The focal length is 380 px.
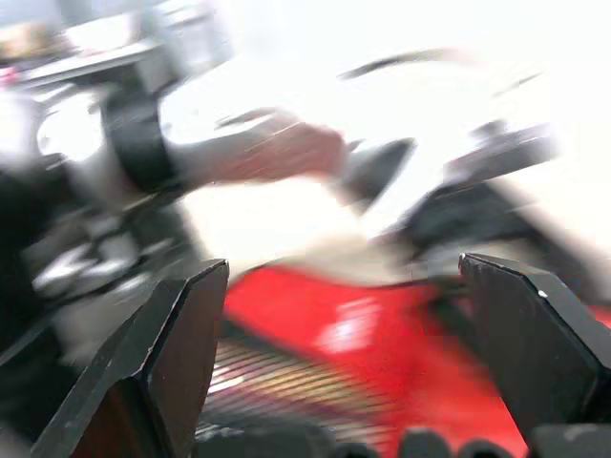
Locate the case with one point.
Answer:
(382, 353)

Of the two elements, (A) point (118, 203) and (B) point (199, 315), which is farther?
(A) point (118, 203)

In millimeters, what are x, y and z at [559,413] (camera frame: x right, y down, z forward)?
(47, 33, 67)

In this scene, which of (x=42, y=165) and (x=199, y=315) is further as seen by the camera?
(x=42, y=165)

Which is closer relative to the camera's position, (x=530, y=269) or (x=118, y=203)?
(x=530, y=269)

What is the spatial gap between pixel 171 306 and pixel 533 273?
0.241ft

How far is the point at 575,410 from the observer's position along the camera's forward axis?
0.063 metres

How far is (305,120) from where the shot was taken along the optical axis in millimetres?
198

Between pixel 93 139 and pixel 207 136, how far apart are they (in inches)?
2.46

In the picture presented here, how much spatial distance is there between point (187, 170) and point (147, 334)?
16.4cm

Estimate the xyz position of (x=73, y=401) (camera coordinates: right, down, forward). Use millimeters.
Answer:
(-35, 26, 57)

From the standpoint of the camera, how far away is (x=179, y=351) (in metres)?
0.070

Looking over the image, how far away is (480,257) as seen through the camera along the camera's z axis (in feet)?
0.320

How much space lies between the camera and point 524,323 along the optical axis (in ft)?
0.248

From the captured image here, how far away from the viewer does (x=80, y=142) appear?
201 millimetres

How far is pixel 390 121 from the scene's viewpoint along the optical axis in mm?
225

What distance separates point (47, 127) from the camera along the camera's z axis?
198 millimetres
